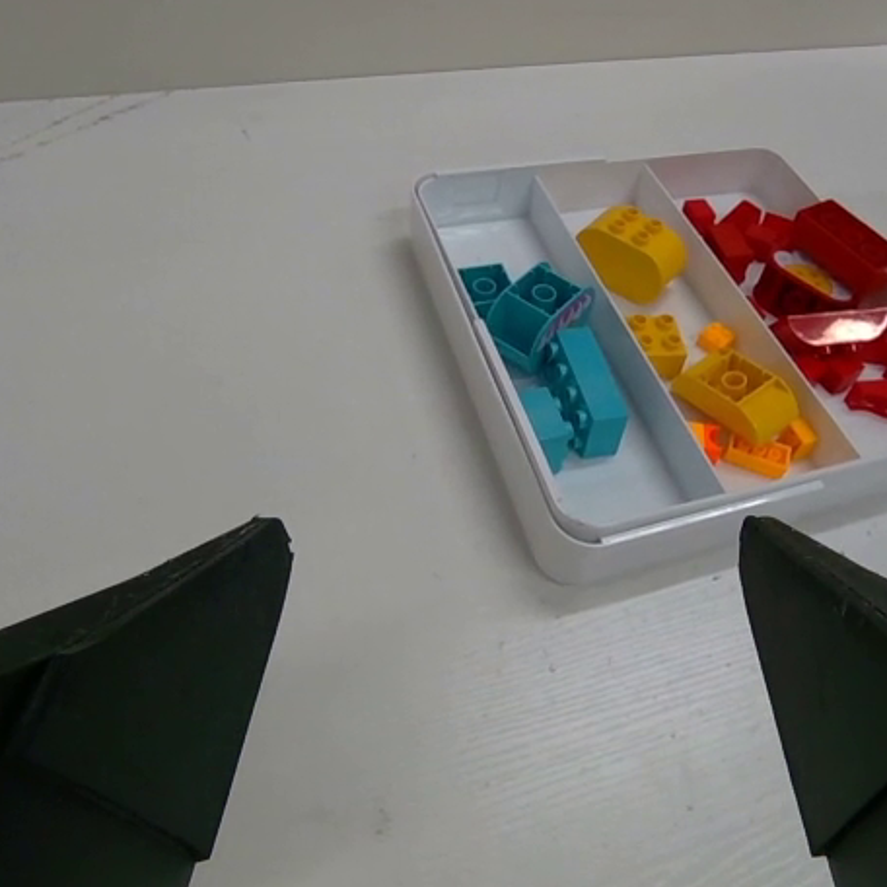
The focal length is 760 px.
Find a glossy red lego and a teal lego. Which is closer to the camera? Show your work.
Glossy red lego: pixel (829, 234), depth ≈ 45.1 cm
Teal lego: pixel (578, 376), depth ≈ 38.1 cm
Compare the depths: 38.1 < 45.1
Answer: teal lego
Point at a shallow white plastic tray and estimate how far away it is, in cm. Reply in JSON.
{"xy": [646, 528], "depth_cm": 33.1}
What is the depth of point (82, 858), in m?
0.085
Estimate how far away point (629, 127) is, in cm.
59.9
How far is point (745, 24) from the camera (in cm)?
67.9
